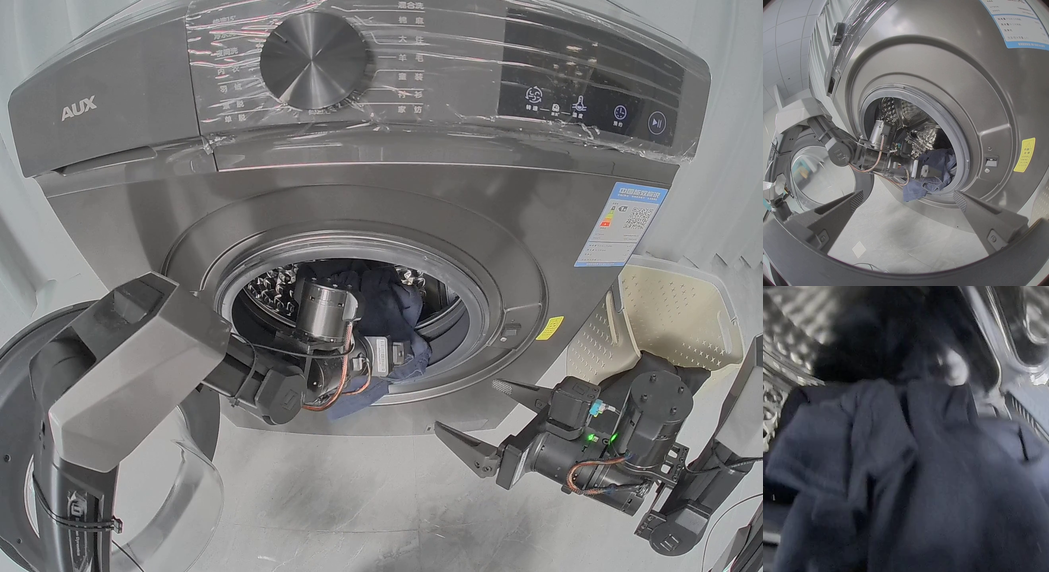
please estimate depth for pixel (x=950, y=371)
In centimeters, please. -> 29.9 cm
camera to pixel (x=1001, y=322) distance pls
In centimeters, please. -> 24.1 cm
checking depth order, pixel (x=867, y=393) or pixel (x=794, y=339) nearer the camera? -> pixel (x=867, y=393)
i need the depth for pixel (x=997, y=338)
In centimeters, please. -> 25.9 cm
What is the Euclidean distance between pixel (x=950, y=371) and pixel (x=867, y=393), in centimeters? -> 17.9 cm
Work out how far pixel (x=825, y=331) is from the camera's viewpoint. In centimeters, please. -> 26.6 cm
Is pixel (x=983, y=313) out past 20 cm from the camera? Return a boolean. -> true
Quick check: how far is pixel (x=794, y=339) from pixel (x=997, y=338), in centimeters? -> 24.9 cm
